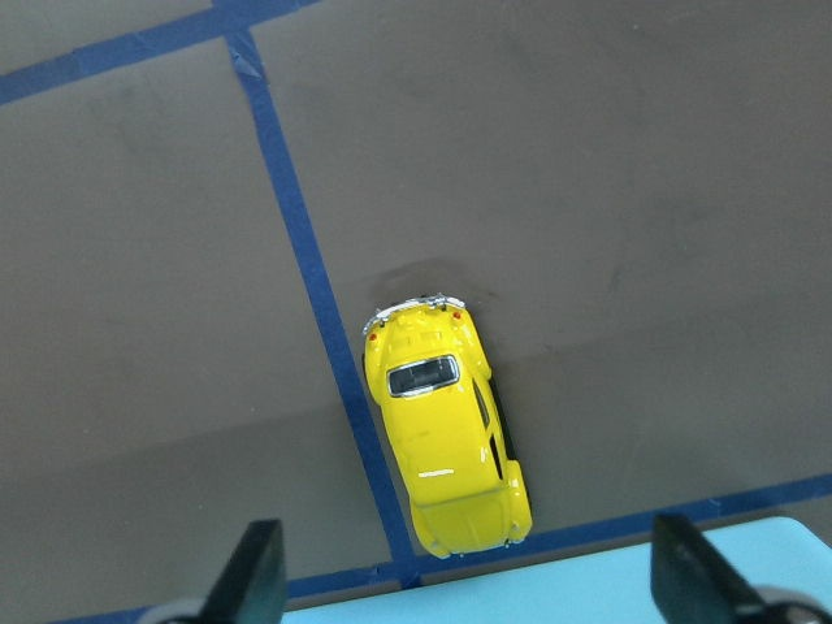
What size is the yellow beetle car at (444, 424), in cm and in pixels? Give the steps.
Physical size: about 9.7 cm
Edge pixels: (404, 302), (485, 549)
Apparent size = sqrt((485 - 404)^2 + (549 - 302)^2) = 260 px
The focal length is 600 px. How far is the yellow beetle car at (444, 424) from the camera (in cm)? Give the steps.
Distance from the camera = focal length * physical size / apparent size = 600 * 9.7 / 260 = 22.4 cm
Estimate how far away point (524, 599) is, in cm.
25.0
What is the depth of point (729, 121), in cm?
20.5
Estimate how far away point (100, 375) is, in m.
0.246
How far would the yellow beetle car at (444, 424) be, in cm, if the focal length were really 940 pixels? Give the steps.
Distance from the camera = focal length * physical size / apparent size = 940 * 9.7 / 260 = 35.1 cm
